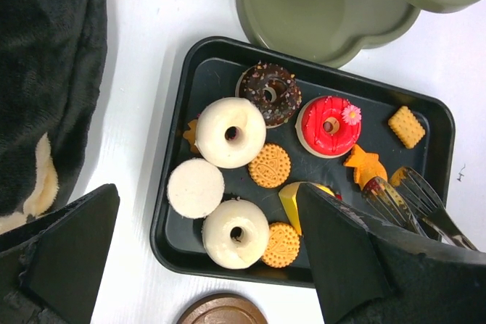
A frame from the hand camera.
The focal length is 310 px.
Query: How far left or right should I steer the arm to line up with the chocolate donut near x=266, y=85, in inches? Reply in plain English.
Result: Measured sideways from the fingers, the position of the chocolate donut near x=266, y=85 is 2.4 inches right.
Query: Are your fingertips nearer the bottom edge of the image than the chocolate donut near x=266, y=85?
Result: Yes.
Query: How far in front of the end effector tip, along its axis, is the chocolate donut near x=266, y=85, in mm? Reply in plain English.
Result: The axial distance from the jaws to the chocolate donut near x=266, y=85 is 179 millimetres.
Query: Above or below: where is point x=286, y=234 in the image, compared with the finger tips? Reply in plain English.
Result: In the image, point x=286, y=234 is below the finger tips.
